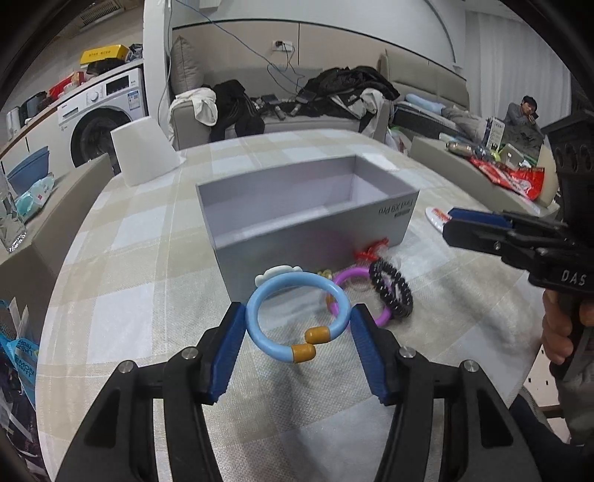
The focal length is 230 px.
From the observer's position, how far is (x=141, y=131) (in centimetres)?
29.5

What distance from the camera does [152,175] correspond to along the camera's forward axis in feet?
1.148

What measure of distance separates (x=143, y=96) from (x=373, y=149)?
4.126 ft

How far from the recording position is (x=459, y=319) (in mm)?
156

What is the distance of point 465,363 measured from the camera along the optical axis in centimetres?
6.1

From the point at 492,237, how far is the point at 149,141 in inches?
19.14

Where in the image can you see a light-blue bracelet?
(293, 315)

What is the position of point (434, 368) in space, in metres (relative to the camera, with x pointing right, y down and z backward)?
(0.052, 0.044, -0.067)

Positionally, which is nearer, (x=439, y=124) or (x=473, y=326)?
(x=473, y=326)

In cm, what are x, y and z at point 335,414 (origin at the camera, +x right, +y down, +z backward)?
(2.3, 9.6, -11.1)

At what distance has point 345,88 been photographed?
1.187m

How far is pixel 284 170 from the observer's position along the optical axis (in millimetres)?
217

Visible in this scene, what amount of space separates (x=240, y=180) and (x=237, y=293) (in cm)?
10.9

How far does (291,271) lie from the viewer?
0.442 ft

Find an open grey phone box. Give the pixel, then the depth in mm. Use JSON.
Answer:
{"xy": [315, 230], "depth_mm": 150}

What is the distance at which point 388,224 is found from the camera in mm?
191

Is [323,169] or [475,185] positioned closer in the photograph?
[323,169]

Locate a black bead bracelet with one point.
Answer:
(393, 293)

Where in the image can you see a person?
(523, 111)

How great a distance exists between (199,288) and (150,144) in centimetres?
32.8

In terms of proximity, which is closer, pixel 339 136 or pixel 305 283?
pixel 305 283

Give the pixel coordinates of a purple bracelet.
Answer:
[382, 317]
